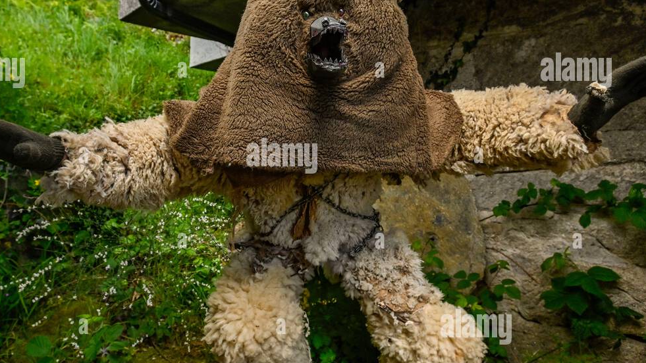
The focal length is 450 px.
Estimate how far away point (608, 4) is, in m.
1.711
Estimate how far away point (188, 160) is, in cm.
113.0
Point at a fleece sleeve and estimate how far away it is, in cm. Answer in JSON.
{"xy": [121, 166], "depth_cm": 106.3}
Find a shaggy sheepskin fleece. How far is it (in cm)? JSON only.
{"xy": [367, 277], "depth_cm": 125.9}
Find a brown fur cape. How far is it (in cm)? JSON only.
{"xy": [310, 106], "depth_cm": 111.3}
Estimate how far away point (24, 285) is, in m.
1.760
